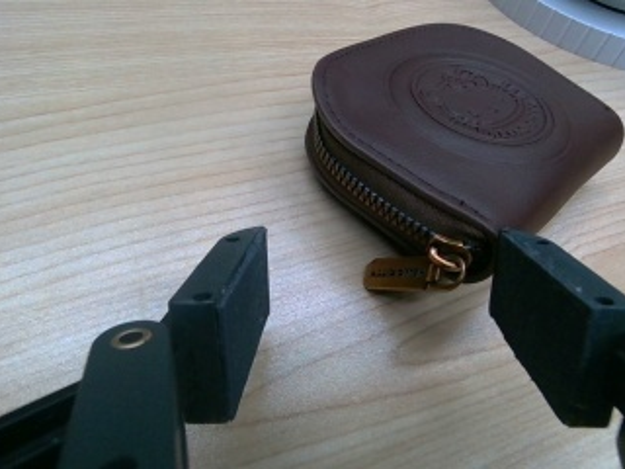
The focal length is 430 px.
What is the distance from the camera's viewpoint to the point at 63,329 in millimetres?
114

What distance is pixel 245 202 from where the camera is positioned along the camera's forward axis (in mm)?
144

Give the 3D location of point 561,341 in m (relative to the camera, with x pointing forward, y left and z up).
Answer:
(0.070, -0.043, -0.018)

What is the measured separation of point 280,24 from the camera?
0.680ft

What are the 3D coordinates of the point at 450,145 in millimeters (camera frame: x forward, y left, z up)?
(124, -41, 27)

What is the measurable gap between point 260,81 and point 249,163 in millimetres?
48

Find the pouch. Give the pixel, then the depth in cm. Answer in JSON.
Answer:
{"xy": [471, 122], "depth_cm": 13.2}

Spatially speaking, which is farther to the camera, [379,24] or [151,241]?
[379,24]

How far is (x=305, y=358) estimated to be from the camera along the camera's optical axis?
11.5 centimetres

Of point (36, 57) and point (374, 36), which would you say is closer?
point (36, 57)

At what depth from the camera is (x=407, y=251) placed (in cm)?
13.8

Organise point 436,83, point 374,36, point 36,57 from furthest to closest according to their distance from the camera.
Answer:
1. point 374,36
2. point 36,57
3. point 436,83

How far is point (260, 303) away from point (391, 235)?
0.173 ft

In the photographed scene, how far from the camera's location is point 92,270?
0.12 m

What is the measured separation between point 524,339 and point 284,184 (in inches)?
3.68

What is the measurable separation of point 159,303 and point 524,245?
95 mm

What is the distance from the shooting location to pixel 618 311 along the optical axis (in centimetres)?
6.2

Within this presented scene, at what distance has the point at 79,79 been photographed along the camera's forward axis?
17.0 cm
